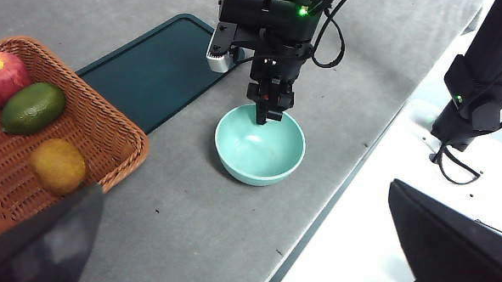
Euclidean distance, fingertips → the yellow-brown fruit?
39.6 cm
Euclidean distance, fingertips → the wicker basket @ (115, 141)?
41.9 cm
Euclidean distance, fingertips → the bowl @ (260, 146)?
43.7 cm
